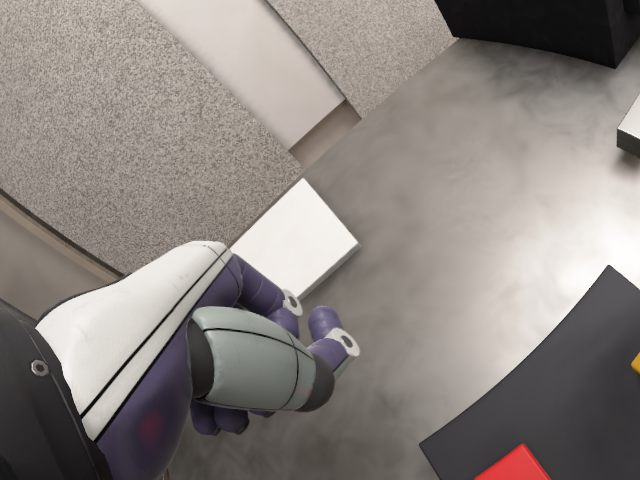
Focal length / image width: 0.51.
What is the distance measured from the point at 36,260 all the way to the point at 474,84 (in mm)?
1655

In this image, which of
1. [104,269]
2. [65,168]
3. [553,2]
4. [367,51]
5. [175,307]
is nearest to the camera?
[175,307]

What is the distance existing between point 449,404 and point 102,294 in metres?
0.28

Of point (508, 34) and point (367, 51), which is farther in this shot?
point (367, 51)

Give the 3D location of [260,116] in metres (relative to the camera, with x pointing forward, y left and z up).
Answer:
(1.080, 0.211, 0.438)

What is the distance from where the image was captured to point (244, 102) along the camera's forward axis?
1.03m

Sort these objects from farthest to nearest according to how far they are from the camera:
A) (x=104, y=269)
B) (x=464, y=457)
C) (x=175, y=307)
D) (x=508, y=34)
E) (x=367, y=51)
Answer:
1. (x=104, y=269)
2. (x=367, y=51)
3. (x=508, y=34)
4. (x=464, y=457)
5. (x=175, y=307)

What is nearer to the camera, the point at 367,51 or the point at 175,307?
the point at 175,307

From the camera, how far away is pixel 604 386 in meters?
0.12

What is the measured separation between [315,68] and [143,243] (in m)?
0.92

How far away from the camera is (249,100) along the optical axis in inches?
40.71

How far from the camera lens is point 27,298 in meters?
1.10

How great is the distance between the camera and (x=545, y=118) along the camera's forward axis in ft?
1.09

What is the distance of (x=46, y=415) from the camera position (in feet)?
0.10

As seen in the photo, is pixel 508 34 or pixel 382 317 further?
pixel 508 34

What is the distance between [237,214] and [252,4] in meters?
0.78

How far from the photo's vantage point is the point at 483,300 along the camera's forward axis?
0.28 m

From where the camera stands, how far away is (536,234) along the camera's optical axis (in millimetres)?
276

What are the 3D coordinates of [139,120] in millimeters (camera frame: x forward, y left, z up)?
(902, 593, 393)

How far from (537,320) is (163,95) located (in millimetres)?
1098

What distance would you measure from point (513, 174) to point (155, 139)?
1.03 m

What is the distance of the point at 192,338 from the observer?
0.07 m

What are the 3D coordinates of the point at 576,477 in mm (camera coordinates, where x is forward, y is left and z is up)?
(106, -145, -134)
